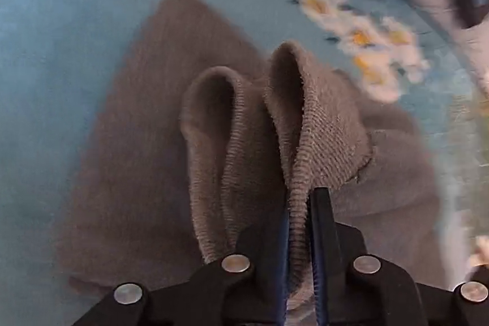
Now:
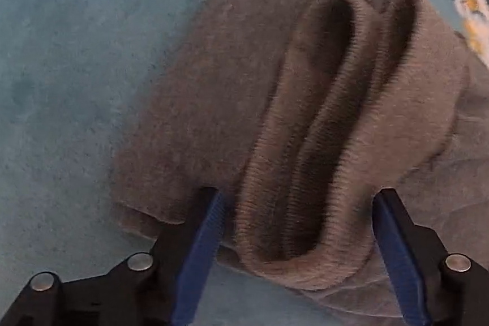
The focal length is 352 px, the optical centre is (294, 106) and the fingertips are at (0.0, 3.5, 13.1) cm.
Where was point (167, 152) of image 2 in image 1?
[93, 233]
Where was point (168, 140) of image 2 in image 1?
[92, 225]
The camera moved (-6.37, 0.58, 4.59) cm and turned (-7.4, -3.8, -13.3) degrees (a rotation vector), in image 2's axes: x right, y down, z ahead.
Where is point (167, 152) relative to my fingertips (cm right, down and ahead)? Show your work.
In image 1: (93, 233)
Lens distortion: too large to triangulate
Depth ~ 12.0 cm
Right of the camera ~ -4.6 cm
Down from the camera ~ 1.6 cm
Offset = (right, down, depth) - fingertips = (-4.6, 1.6, 12.0) - (0.0, 3.5, 13.1) = (-4.6, -1.9, -1.1) cm
Would the fingertips close on that exact spot? no
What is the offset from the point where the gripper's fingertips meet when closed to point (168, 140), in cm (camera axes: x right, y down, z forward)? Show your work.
In image 1: (92, 225)
Lens distortion: too large to triangulate
Depth ~ 12.1 cm
Right of the camera ~ -4.5 cm
Down from the camera ~ 1.2 cm
Offset = (right, down, depth) - fingertips = (-4.5, 1.2, 12.1) - (0.0, 3.5, 13.1) = (-4.5, -2.3, -1.0) cm
Would the fingertips close on that exact spot? no
